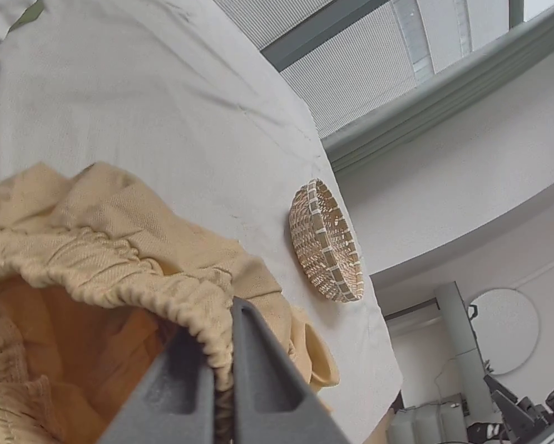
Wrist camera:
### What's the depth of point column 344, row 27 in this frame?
120.8 centimetres

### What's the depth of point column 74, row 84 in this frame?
24.7 centimetres

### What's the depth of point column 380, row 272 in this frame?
199.5 centimetres

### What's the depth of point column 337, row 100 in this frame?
165.8 centimetres

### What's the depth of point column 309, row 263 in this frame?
56.7 centimetres

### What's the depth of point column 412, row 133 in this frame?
191.9 centimetres

